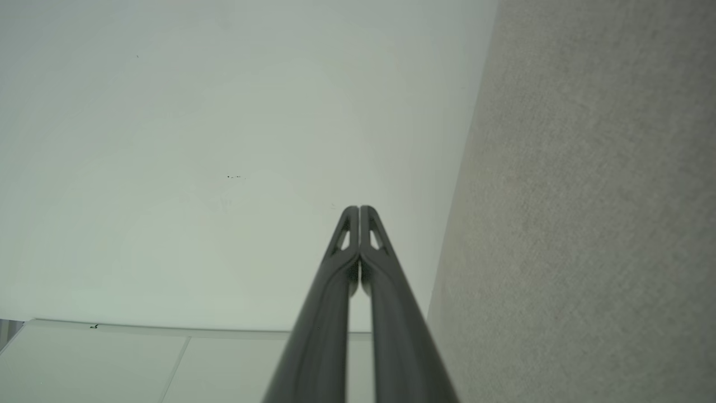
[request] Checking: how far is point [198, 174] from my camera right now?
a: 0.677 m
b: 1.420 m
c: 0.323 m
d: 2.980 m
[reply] a
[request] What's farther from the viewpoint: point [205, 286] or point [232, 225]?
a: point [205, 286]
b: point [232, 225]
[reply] a
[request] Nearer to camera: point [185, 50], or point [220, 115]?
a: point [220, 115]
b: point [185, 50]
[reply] b
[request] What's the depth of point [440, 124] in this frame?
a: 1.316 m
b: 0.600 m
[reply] b
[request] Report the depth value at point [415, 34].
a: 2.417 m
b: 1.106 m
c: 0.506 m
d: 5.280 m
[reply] c
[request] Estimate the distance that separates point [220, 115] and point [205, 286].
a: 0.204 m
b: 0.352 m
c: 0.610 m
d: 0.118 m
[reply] c
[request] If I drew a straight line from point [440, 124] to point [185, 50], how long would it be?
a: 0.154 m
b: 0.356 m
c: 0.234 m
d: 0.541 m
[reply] d
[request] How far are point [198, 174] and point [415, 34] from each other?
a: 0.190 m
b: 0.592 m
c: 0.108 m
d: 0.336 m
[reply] b
